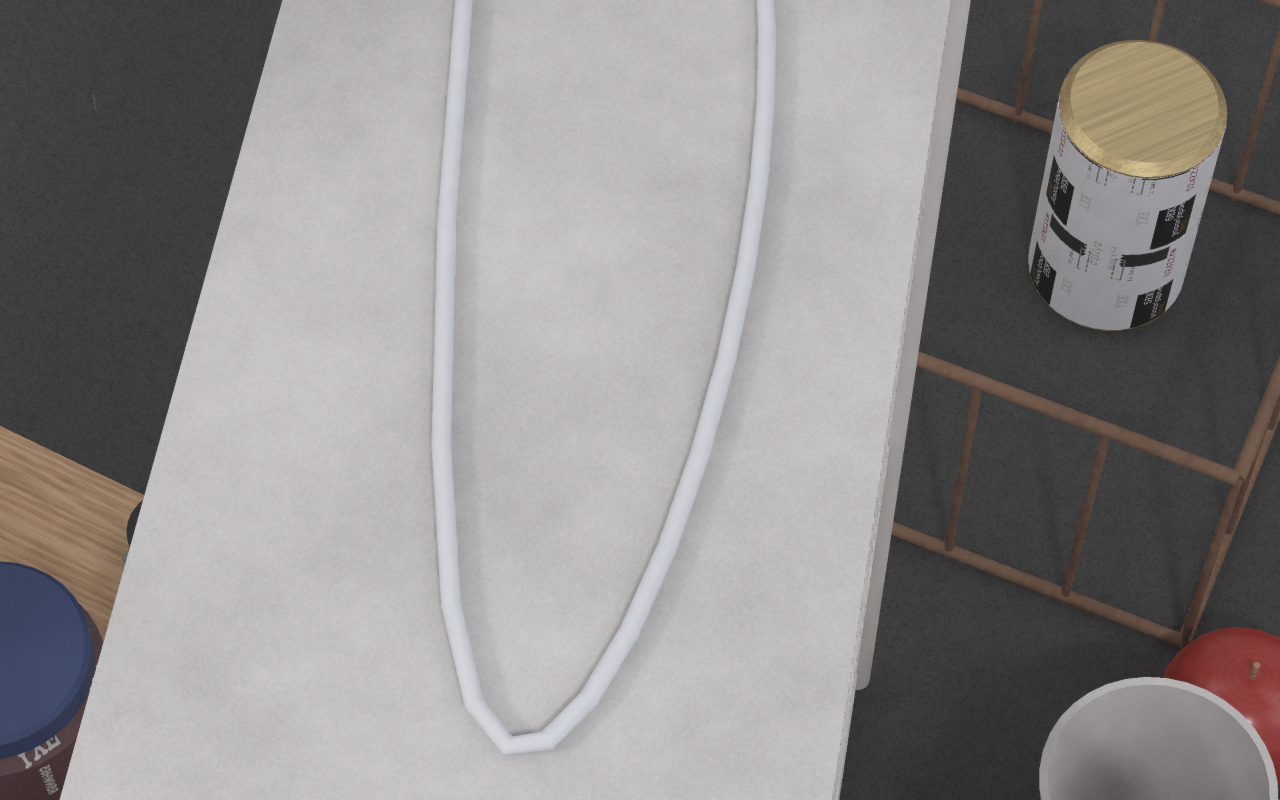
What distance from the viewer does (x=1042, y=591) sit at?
130.0 centimetres

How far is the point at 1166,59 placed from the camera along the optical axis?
4.224 feet

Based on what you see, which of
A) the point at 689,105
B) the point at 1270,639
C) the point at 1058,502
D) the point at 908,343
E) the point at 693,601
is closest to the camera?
the point at 693,601

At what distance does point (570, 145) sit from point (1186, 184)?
58.2cm

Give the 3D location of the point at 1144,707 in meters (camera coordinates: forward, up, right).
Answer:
(1.193, -0.113, 0.185)

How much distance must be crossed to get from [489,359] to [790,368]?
66 millimetres

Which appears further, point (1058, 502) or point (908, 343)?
point (1058, 502)

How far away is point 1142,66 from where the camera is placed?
128.6 centimetres

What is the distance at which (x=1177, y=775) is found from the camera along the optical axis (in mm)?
1221

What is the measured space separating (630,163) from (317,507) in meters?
0.111

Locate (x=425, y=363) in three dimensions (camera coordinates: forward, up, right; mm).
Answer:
(712, 8, -47)

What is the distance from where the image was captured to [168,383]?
1352 millimetres

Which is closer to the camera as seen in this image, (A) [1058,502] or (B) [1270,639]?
(B) [1270,639]

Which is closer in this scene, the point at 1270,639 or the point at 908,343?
the point at 908,343

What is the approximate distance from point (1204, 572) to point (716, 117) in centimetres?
54.4

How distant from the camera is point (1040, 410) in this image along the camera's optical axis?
118.9 cm

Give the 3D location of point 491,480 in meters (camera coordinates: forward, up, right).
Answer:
(0.698, -0.017, -0.032)

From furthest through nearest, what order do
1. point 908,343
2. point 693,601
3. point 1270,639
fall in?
point 1270,639, point 908,343, point 693,601

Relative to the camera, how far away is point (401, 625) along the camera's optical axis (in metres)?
0.680

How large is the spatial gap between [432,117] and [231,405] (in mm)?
87

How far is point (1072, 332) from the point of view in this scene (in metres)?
1.366

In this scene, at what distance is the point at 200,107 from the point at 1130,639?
1.525 ft

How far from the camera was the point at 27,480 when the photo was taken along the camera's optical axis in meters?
1.328
